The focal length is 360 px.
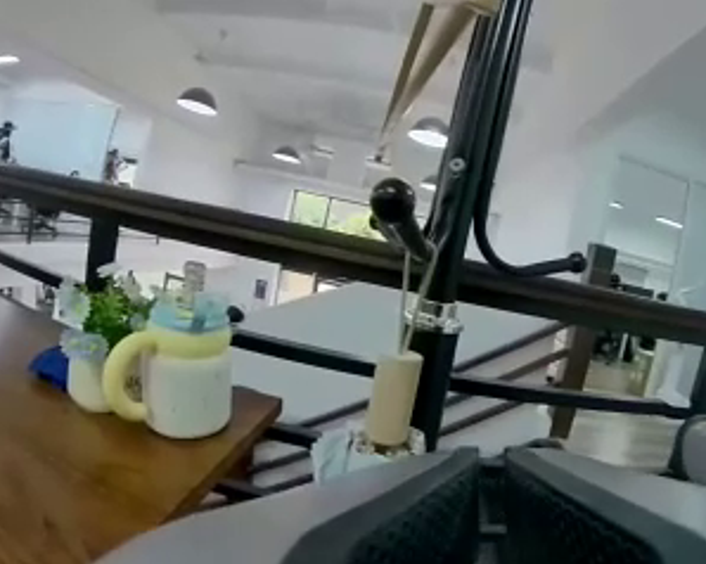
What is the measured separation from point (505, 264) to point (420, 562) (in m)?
0.268

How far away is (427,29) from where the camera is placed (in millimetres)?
295

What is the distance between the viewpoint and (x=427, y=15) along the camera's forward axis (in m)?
0.285

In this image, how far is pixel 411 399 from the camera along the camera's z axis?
23.3 cm

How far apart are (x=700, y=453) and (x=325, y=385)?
2.308 meters

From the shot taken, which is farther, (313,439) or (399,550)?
(313,439)

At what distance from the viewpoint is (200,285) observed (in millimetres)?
495

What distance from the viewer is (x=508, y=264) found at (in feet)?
0.972

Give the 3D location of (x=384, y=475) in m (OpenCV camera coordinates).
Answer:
(0.006, 0.051, 0.090)

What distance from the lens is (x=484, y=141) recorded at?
0.265 metres

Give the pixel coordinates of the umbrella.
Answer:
(392, 396)

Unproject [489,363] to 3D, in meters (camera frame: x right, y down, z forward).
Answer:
(0.777, 0.495, 1.981)

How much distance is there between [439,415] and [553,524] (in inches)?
9.30

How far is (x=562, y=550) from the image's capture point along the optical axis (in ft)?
0.207

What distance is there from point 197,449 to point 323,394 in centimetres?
189.2

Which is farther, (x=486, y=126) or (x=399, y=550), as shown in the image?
(x=486, y=126)

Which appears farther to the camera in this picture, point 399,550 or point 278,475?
point 278,475

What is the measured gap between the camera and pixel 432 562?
75mm
